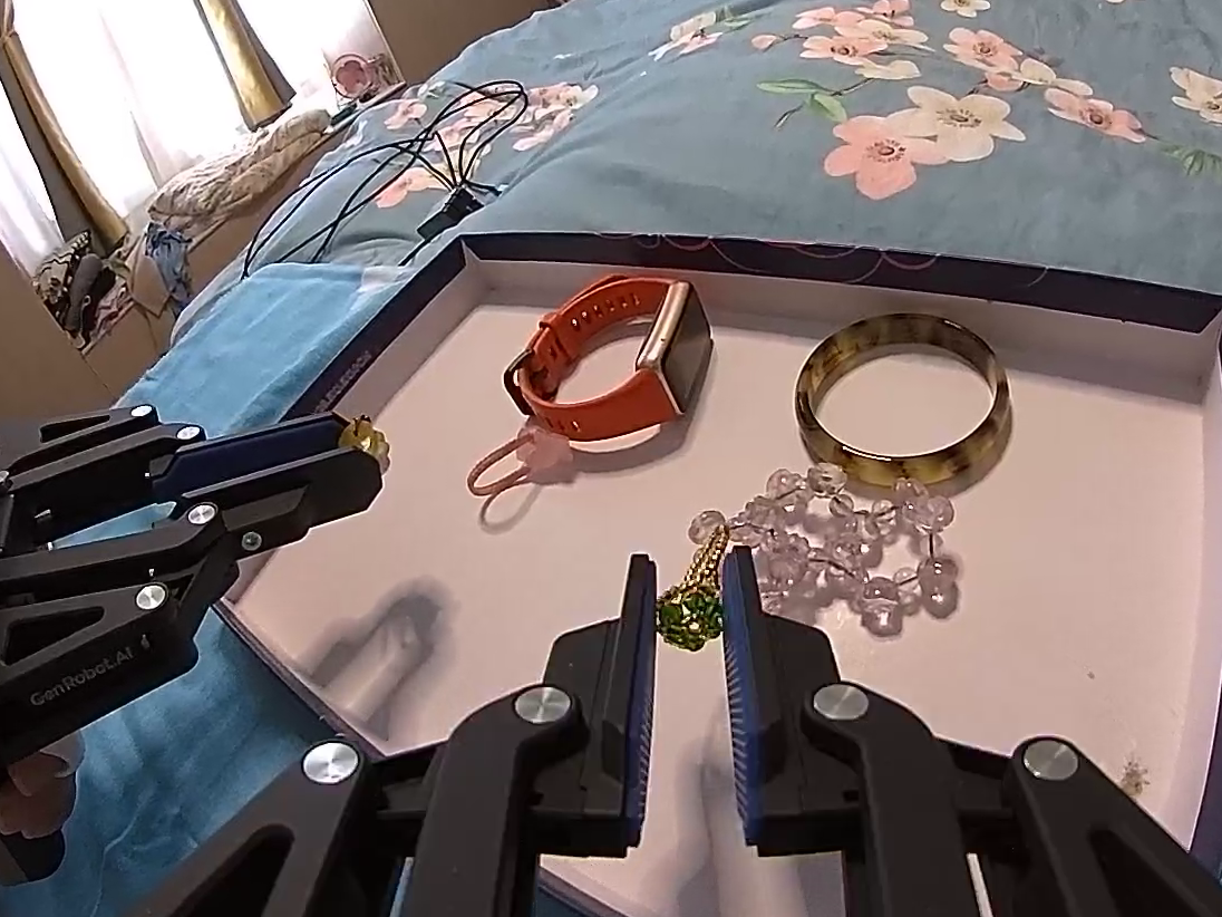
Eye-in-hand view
the orange watch near x=665, y=382 - width ... 70 mm
the orange watch near x=665, y=382 distance to camera ... 202 mm
